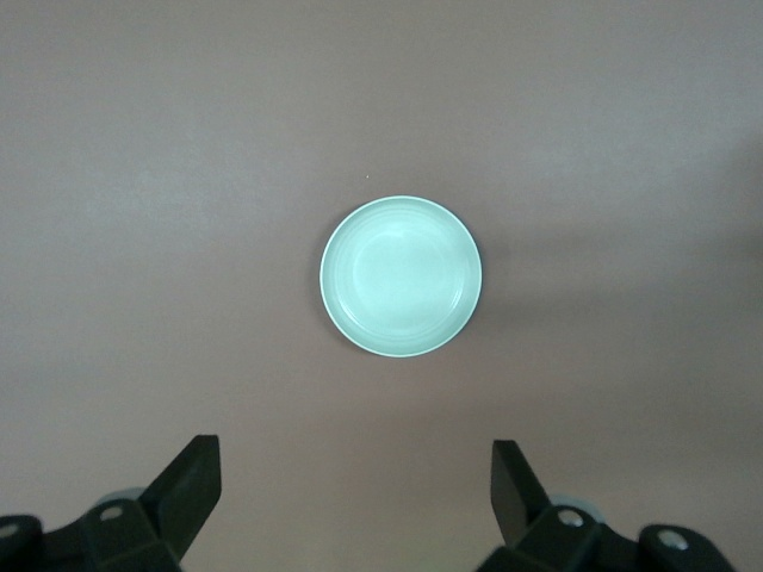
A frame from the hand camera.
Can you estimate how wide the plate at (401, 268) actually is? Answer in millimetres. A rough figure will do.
183mm

